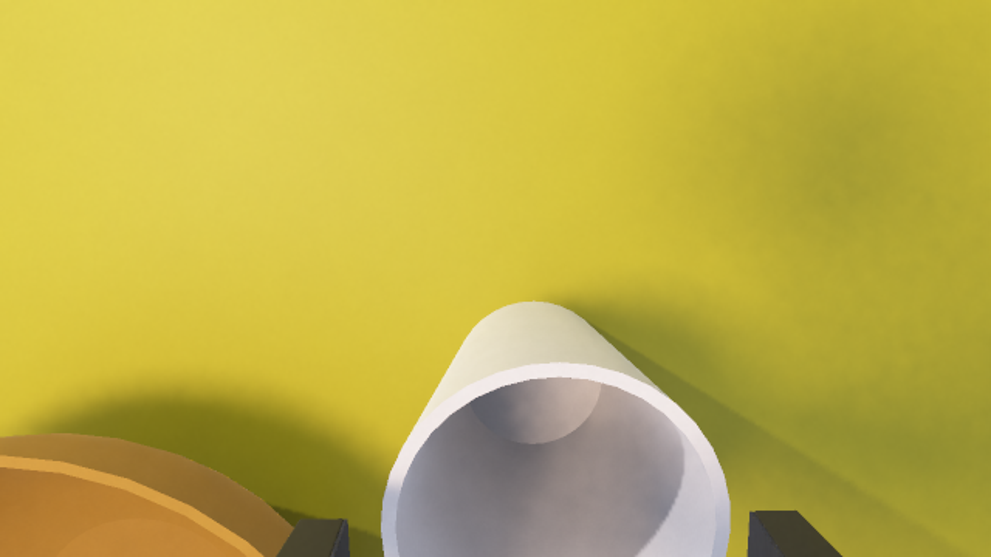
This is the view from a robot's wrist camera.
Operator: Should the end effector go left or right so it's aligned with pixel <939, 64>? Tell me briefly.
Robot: Right, judging by the image.
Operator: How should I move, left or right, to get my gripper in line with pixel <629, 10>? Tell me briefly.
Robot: right
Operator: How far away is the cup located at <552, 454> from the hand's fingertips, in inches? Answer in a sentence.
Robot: That's about 4 in.
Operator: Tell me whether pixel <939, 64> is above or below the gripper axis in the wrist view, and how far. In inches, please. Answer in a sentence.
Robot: I'd say 4 in up.
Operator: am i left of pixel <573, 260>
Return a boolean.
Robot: true
